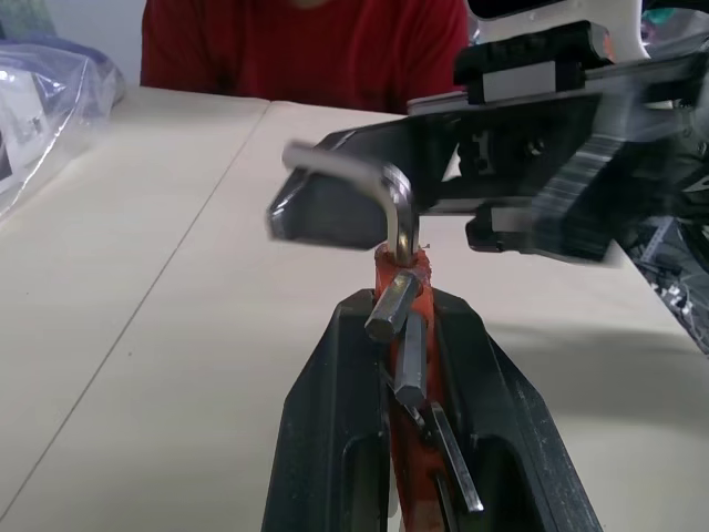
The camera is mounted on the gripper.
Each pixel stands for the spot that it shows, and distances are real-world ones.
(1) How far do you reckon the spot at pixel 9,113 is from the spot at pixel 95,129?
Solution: That's roughly 4.7 in.
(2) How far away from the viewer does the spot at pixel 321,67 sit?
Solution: Estimated at 24.4 in.
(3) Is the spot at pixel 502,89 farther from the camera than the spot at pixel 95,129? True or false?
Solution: false
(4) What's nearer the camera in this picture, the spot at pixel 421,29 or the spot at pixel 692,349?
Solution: The spot at pixel 692,349, by the look of it.
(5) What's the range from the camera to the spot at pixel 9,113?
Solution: 13.8 in.
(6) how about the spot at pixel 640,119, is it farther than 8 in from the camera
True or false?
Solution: false
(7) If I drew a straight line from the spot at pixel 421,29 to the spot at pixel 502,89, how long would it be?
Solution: Straight line: 21.1 in.
